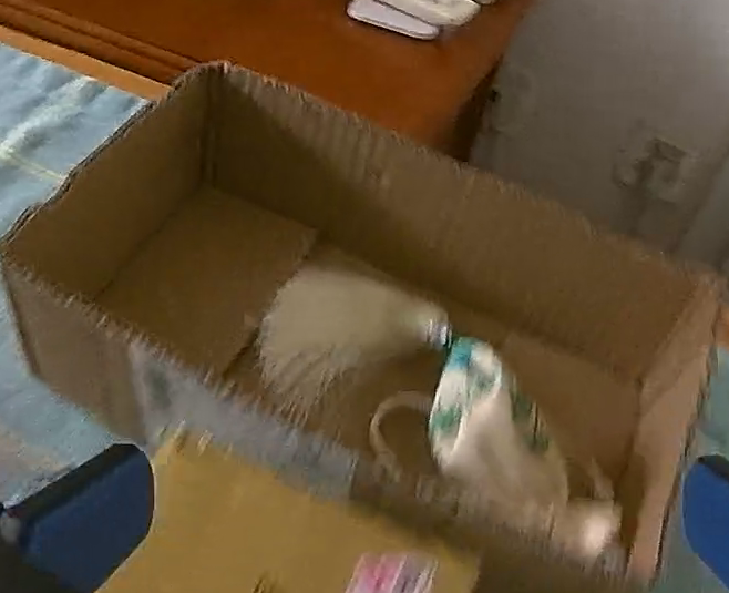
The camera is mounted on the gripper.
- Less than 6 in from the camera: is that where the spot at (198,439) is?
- No.
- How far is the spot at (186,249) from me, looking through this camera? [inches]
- About 13.4 in.
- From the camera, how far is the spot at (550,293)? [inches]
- About 12.8 in.
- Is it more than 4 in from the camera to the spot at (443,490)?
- Yes.
